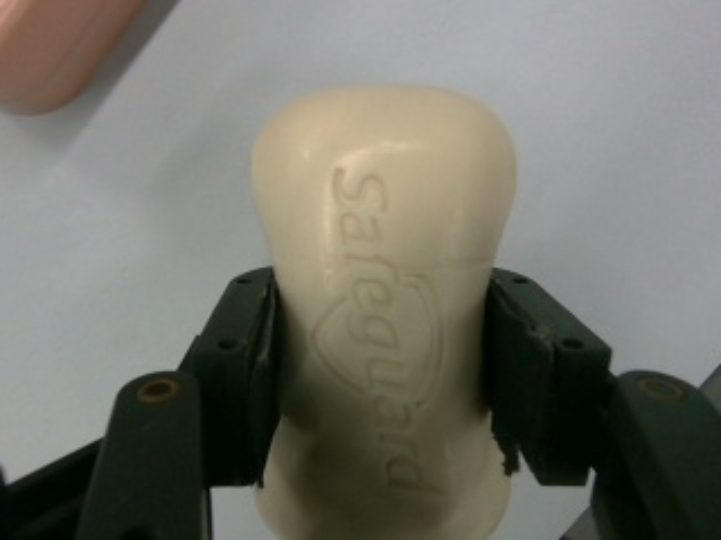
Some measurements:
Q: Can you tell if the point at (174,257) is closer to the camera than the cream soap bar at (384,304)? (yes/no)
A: no
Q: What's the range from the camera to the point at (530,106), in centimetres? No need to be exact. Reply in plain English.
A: About 14 cm from the camera.
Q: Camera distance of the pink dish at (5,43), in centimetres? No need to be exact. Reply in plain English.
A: About 10 cm from the camera.
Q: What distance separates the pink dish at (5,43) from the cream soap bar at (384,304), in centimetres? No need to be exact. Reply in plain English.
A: Straight line: 10 cm.
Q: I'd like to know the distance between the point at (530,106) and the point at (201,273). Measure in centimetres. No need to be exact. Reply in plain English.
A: roughly 11 cm
